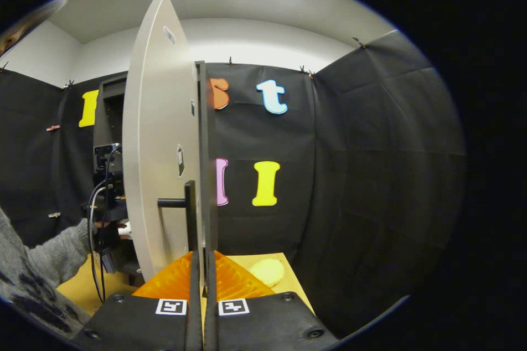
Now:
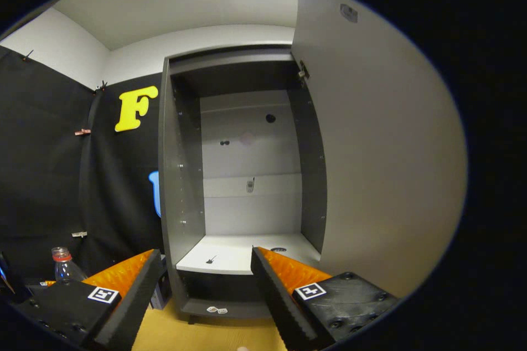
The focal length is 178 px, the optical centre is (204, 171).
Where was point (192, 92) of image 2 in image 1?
hidden
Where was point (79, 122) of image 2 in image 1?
[49, 119]
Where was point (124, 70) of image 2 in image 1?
[89, 68]
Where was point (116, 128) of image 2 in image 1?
[79, 124]
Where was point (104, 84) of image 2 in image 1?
[71, 83]
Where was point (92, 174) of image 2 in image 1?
[61, 164]
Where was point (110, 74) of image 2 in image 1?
[78, 71]
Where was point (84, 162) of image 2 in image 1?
[55, 154]
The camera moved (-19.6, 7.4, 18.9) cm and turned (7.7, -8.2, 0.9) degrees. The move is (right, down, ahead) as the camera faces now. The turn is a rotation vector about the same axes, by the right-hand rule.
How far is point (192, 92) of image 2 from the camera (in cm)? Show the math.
In image 1: hidden, so can't triangulate
Depth ~ 57.6 cm
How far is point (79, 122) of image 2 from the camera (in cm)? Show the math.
In image 1: (49, 119)
Lens distortion: too large to triangulate
Depth ~ 90.1 cm
